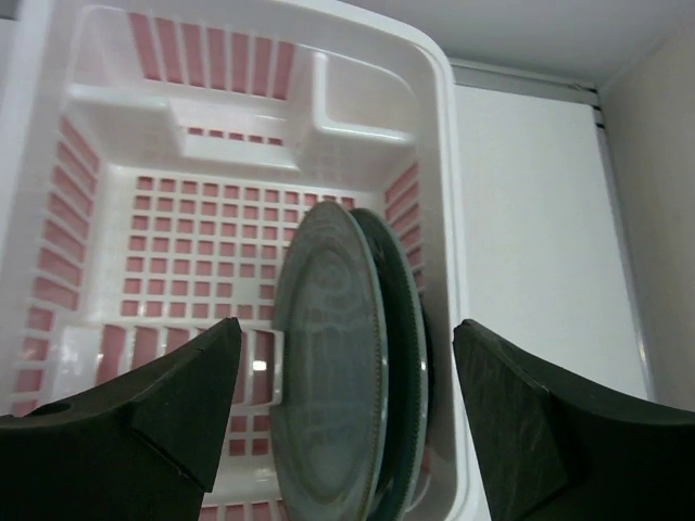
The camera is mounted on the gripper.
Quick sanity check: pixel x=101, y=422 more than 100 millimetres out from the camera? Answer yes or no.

No

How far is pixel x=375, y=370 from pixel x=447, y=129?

About 229 millimetres.

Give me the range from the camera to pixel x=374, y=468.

Maybe 194 millimetres.

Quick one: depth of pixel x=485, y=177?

Pixel x=485, y=177 sits about 533 millimetres away.

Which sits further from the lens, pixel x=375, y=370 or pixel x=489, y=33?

The more distant is pixel x=489, y=33.

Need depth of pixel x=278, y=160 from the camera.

About 417 millimetres from the camera.

